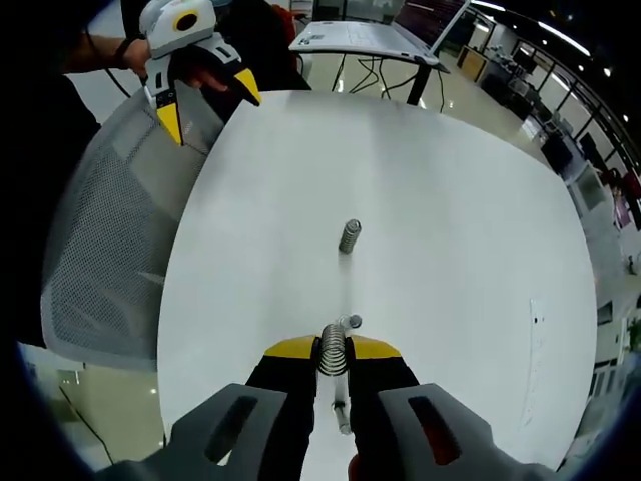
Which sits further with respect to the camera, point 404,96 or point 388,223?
point 404,96

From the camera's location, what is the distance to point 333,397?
182 millimetres

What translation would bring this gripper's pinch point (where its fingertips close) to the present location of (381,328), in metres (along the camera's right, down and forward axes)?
(0.054, 0.029, 0.089)

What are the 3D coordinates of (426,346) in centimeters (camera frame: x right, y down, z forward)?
(11.4, 11.8, 20.8)

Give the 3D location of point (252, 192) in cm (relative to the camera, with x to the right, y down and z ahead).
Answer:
(-10.2, -7.1, 26.9)

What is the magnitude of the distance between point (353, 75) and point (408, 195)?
2419 millimetres

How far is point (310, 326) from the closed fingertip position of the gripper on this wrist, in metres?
0.09

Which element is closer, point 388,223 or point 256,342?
point 256,342

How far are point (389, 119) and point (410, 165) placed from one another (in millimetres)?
132

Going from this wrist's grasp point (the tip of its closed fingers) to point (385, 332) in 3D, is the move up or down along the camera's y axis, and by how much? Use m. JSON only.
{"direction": "down", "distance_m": 0.034}

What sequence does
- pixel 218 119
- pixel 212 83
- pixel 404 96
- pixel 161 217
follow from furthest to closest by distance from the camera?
pixel 404 96 > pixel 218 119 > pixel 161 217 > pixel 212 83

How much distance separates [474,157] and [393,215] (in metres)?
0.28

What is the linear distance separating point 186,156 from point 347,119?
294 millimetres

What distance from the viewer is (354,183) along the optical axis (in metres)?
0.28

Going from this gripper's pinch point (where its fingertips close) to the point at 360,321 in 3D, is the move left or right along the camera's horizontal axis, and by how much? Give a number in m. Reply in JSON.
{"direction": "right", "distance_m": 0.021}

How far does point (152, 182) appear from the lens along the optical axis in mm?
230

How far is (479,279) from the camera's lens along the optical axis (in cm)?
24.4

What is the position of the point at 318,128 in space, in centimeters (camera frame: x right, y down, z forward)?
(-1.6, -20.1, 32.9)

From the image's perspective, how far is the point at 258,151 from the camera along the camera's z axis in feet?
0.99

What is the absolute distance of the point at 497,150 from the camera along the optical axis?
0.38m

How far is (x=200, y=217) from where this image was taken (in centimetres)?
25.0

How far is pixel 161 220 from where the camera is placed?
0.25m

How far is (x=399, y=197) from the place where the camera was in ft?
0.93

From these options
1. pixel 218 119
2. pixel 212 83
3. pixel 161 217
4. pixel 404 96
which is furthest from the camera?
pixel 404 96

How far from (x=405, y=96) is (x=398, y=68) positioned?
1.08 m

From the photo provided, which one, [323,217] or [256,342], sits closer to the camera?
[256,342]

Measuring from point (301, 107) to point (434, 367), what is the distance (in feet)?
1.57
